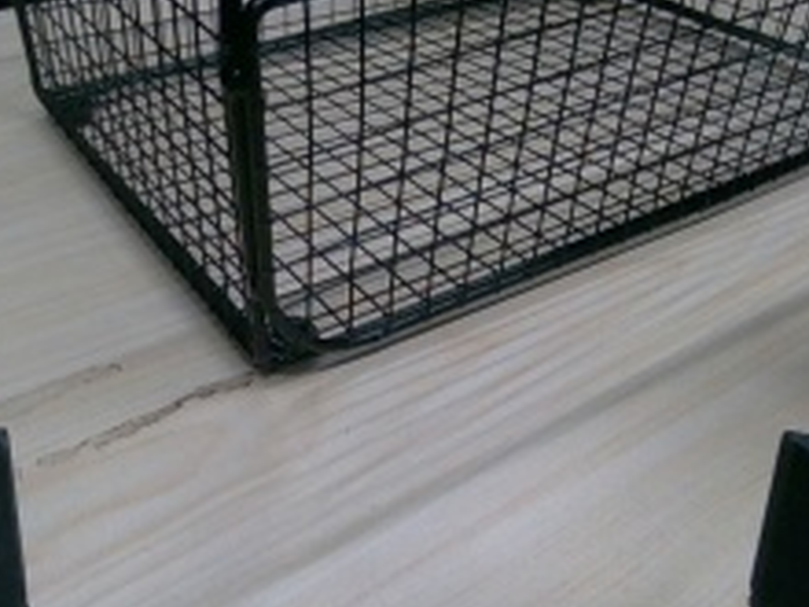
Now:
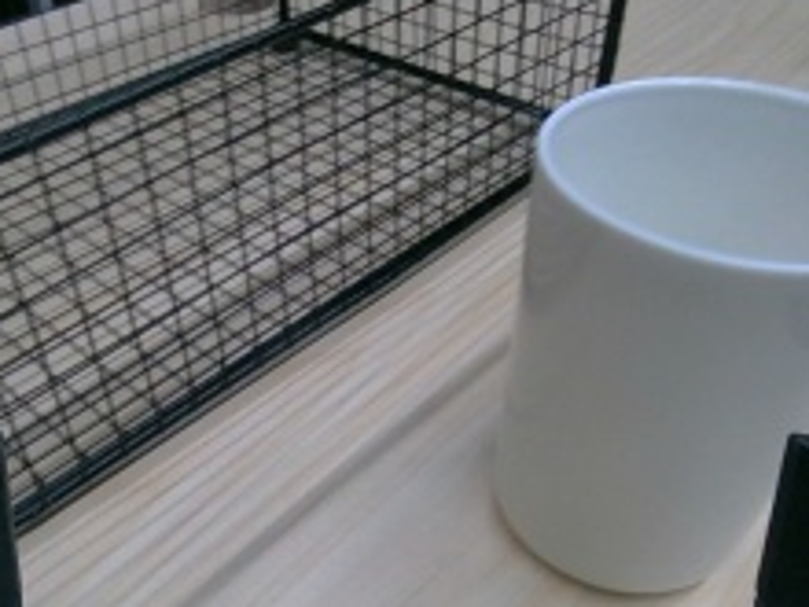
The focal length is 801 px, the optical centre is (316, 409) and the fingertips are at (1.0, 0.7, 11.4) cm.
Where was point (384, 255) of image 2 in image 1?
[709, 184]
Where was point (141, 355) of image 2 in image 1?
[474, 226]
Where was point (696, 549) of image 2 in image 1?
out of view
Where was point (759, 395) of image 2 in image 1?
out of view
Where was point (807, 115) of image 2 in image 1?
out of view
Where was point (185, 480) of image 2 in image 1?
[515, 340]
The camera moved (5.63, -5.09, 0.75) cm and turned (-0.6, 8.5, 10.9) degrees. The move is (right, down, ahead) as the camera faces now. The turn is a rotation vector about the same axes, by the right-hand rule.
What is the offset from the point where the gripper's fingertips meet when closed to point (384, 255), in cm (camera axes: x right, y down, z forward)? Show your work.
Match in image 1: (709, 184)
Lens distortion: small
Corrected for the turn = (709, 184) rotated by (0.6, -8.5, -10.9) degrees = (526, 132)
Shift in x = 526 − 384 = 142 px
Pixels from centre = 526 − 316 = 210 px
Depth = (focal length × move right − pixels from centre × move ahead) ÷ shift = (801 × 5.63 − 210 × 0.75) ÷ 142 = (4509.63 − 157.5) ÷ 142 = 4352.13 ÷ 142 = 30.6 cm
Right of the camera = (x − centre x) × depth ÷ focal length = (384 − 316) × 30.6 ÷ 801 = 2.6 cm
Down from the camera = (y − centre y) × depth ÷ focal length = (255 − 409) × 30.6 ÷ 801 = -5.9 cm
Offset = (right, down, depth) − fingertips = (2.6, -5.9, 30.6) − (1.0, 0.7, 11.4) = (1.6, -6.6, 19.2) cm
If I closed now, would that point be between the fingertips? no
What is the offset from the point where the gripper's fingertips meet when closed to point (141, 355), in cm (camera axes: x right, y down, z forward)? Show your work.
Match in image 1: (474, 226)
Lens distortion: small
Corrected for the turn = (474, 226) rotated by (0.6, -8.5, -10.9) degrees = (317, 205)
Shift in x = 317 − 141 = 176 px
Pixels from centre = 317 − 316 = 1 px
Depth = (focal length × move right − pixels from centre × move ahead) ÷ shift = (801 × 5.63 − 1 × 0.75) ÷ 176 = (4509.63 − 0.75) ÷ 176 = 4508.88 ÷ 176 = 25.6 cm
Right of the camera = (x − centre x) × depth ÷ focal length = (141 − 316) × 25.6 ÷ 801 = -5.6 cm
Down from the camera = (y − centre y) × depth ÷ focal length = (355 − 409) × 25.6 ÷ 801 = -1.7 cm
Offset = (right, down, depth) − fingertips = (-5.6, -1.7, 25.6) − (1.0, 0.7, 11.4) = (-6.6, -2.4, 14.2) cm
If I closed now, would that point be between the fingertips? no
